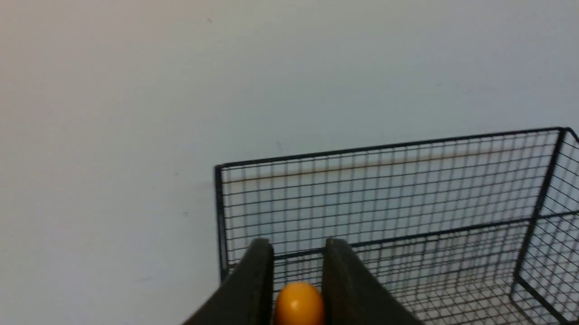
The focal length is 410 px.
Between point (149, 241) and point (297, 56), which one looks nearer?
point (297, 56)

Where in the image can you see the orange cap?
(300, 303)

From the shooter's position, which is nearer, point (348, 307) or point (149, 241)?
point (348, 307)

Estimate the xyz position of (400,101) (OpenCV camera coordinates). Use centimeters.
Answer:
(11.0, -6.7, 41.5)

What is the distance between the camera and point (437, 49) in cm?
39.4

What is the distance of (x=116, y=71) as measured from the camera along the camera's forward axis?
344mm

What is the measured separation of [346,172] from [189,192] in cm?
16.6

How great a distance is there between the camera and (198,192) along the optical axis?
42.2cm

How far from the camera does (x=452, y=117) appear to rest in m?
0.438

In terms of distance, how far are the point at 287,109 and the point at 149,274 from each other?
0.793 feet

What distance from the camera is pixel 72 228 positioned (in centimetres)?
40.9

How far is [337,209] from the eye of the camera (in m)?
0.463

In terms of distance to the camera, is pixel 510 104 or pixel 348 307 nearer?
pixel 348 307

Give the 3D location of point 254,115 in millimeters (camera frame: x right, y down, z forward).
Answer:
(-35, -49, 388)

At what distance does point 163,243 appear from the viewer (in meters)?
0.444

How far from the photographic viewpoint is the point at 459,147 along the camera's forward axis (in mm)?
459

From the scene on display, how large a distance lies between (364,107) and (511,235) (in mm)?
297

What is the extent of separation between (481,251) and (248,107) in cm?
37.2
